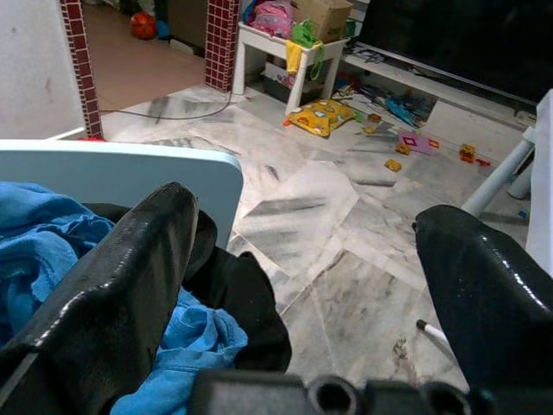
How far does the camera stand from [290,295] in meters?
1.015

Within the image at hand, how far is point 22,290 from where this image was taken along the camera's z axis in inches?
7.47

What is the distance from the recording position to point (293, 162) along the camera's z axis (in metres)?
1.497

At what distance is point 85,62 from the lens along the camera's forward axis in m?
1.164

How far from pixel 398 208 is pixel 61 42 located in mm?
1321

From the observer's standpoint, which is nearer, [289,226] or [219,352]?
[219,352]

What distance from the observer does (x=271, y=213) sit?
124.6 centimetres

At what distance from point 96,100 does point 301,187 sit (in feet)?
2.687

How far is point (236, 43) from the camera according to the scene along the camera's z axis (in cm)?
170.5

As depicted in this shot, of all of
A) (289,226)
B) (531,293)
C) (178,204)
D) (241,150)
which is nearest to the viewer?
(531,293)

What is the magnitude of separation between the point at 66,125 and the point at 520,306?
1452mm

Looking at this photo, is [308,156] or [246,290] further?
[308,156]

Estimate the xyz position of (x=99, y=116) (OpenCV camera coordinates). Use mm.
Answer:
(-660, -332, 1283)

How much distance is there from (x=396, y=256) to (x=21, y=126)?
4.332 ft

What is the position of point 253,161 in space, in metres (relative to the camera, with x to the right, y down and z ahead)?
(-0.101, -0.184, 1.448)

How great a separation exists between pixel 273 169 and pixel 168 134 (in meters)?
0.472

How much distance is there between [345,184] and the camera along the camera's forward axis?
57.06 inches

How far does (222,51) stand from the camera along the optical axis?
1.715m

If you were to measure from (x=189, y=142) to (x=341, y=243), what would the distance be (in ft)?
2.480

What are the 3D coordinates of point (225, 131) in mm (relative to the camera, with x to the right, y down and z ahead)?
(-233, -332, 1563)

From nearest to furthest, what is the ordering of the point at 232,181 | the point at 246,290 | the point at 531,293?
1. the point at 531,293
2. the point at 246,290
3. the point at 232,181

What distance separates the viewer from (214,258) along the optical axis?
1.188 ft

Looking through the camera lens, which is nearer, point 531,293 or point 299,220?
point 531,293
